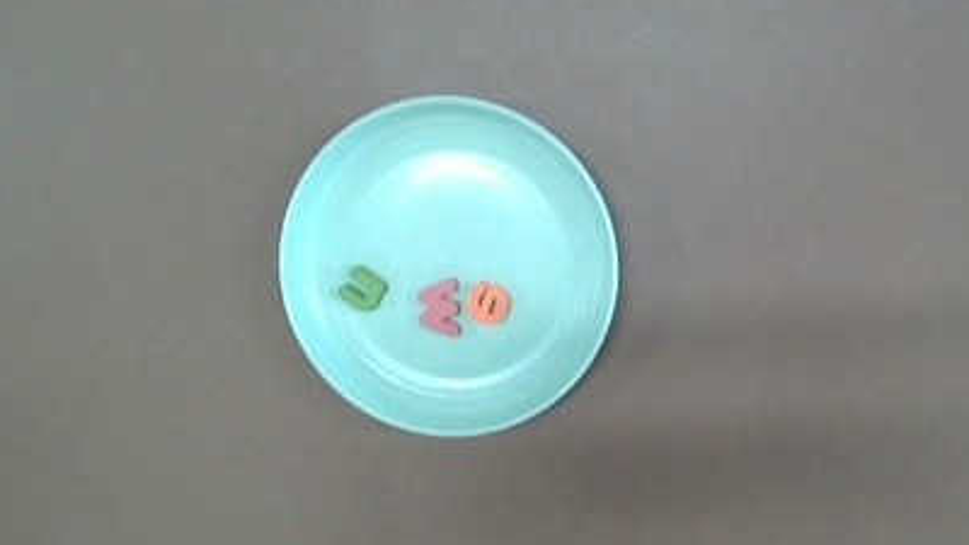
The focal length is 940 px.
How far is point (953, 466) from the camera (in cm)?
56.9
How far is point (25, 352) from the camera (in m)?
0.594
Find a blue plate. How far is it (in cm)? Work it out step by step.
Location: (451, 267)
Edges: (279, 266), (616, 266)
Apparent size = 616 - 279 = 337 px
True size ≈ 19.7 cm
Distance from the camera = focal length · true size / apparent size = 940 · 19.7 / 337 = 54.9 cm
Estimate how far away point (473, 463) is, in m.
0.587
